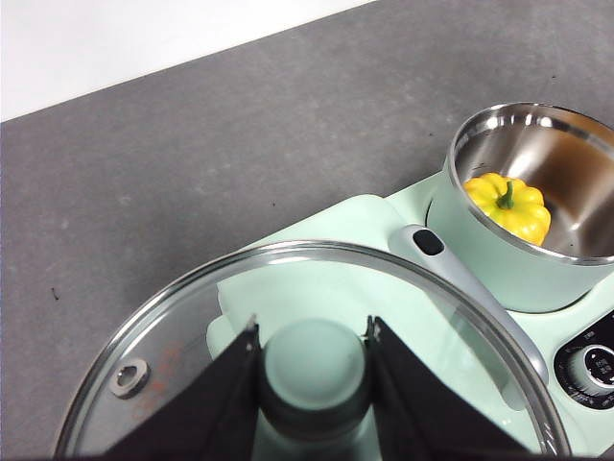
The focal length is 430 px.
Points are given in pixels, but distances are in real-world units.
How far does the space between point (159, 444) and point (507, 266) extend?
29.6 cm

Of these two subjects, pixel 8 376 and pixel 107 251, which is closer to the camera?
pixel 8 376

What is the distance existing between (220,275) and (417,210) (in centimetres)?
27.6

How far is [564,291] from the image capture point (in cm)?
32.6

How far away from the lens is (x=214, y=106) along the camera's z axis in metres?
0.575

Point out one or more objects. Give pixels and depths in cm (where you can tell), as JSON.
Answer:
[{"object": "lid", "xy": [173, 327], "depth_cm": 16.8}, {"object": "pumpkin", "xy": [508, 206], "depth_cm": 35.8}, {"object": "steel-lined steamer", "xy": [538, 183]}]

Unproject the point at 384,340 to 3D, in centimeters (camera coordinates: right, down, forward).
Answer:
(1.7, 2.6, 10.4)

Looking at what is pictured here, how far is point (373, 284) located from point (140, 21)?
515mm

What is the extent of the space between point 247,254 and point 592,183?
338 millimetres

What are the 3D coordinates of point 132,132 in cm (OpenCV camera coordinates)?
(-22.6, -12.3, 54.5)

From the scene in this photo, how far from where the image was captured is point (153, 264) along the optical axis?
441mm

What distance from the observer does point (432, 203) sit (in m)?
0.393

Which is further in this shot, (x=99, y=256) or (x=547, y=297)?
(x=99, y=256)

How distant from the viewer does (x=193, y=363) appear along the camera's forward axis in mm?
165

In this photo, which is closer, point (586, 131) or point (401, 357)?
point (401, 357)

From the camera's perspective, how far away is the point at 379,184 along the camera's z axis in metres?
0.506

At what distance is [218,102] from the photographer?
0.580 meters

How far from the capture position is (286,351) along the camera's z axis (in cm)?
11.2
